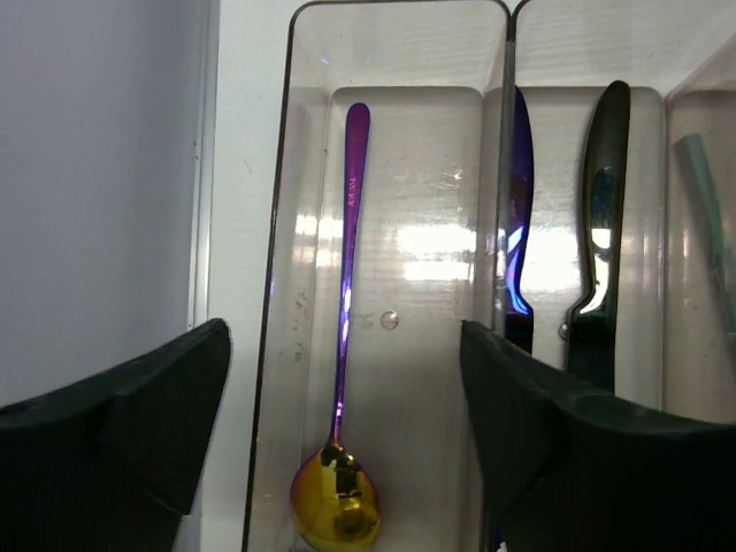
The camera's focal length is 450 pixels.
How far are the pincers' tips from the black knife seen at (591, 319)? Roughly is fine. 11 centimeters
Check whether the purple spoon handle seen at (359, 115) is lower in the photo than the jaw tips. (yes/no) No
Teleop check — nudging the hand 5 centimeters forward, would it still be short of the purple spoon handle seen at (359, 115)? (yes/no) Yes
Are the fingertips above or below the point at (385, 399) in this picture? Above
